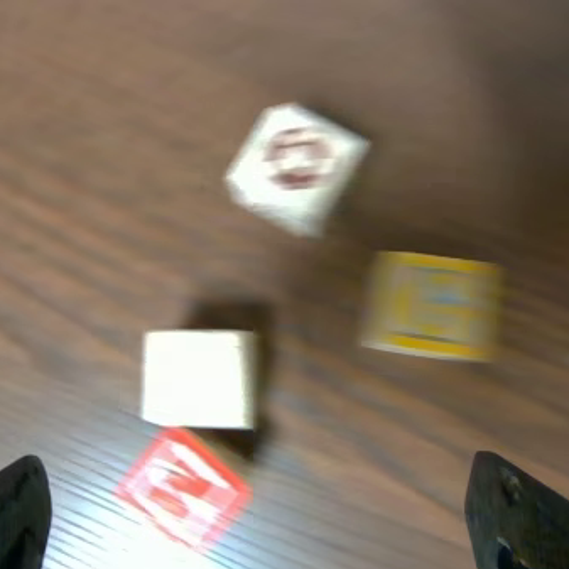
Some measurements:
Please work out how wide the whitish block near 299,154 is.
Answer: 3.5 cm wide.
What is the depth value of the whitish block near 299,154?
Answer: Approximately 17.9 cm.
